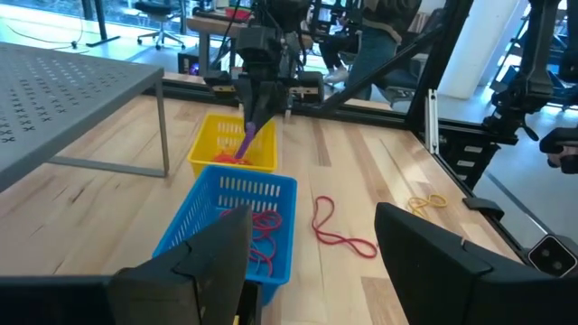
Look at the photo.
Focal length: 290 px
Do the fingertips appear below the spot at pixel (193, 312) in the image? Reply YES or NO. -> NO.
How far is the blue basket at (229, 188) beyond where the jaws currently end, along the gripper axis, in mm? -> The blue basket at (229, 188) is 238mm ahead.
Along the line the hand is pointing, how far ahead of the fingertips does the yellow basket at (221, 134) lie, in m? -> Roughly 0.386m.
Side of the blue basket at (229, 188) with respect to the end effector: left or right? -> Pretty sure it's left.
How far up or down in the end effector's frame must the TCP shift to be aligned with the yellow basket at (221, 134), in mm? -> Shift 64mm down.
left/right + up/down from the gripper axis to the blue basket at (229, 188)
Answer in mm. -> It's 87mm left and 97mm down.
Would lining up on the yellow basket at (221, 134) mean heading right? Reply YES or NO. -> NO.
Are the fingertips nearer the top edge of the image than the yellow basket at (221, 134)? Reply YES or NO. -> NO.
